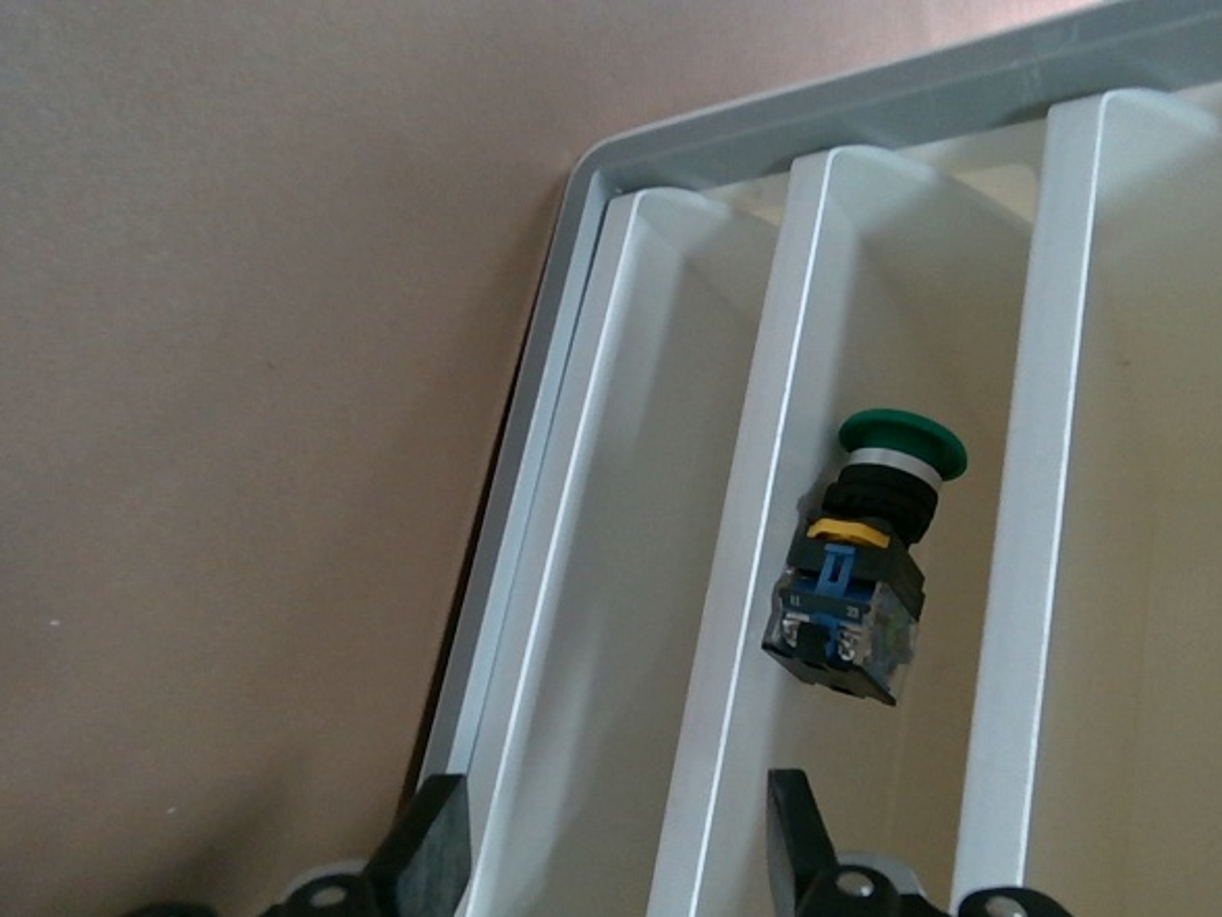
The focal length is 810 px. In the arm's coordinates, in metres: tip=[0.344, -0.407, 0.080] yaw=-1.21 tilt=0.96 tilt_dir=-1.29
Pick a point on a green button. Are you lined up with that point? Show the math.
Green button: pixel (862, 557)
Where the gripper would land if it went straight down: (365, 715)
Error right in the image ≈ 0.079 m
Error up in the image ≈ 0.041 m
Image right, in the arm's axes = (cos(yaw), sin(yaw)) = (cos(-1.21), sin(-1.21)) = (0.353, -0.936)
Image up, in the arm's axes = (-sin(yaw), cos(yaw)) = (0.936, 0.353)
Move = error right × image right + error up × image up = 0.079 × (0.353, -0.936) + 0.041 × (0.936, 0.353) = (0.066, -0.059) m
New position = tip + move = (0.344, -0.407) + (0.066, -0.059) = (0.410, -0.466) m
Distance to move = √(0.066² + (-0.059)²) = 0.089 m
Lined up (within 0.02 m)? 0.089 ≥ 0.02, so no
